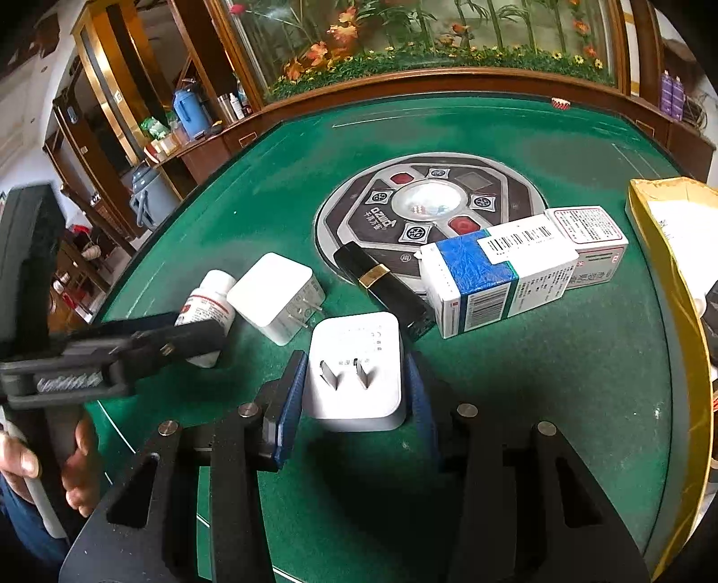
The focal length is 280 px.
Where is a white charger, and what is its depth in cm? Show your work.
Pixel: (274, 296)
Opposite edges: (251, 325), (306, 266)
Apparent span = sqrt((306 - 251)**2 + (325 - 266)**2) = 81 px
Real span ~ 4.7 cm
Depth = focal length * real span / apparent span = 280 * 4.7 / 81 = 16.2 cm
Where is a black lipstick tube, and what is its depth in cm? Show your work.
Pixel: (382, 287)
Opposite edges: (375, 298), (396, 277)
Apparent span = sqrt((396 - 375)**2 + (298 - 277)**2) = 30 px
Real span ~ 1.6 cm
Depth = focal length * real span / apparent span = 280 * 1.6 / 30 = 14.9 cm
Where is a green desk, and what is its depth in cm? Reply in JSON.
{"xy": [561, 381], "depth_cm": 10.0}
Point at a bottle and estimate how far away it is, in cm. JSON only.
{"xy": [209, 305], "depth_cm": 15.4}
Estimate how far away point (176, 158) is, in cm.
135.5
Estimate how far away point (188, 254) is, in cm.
27.7
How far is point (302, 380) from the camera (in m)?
0.104
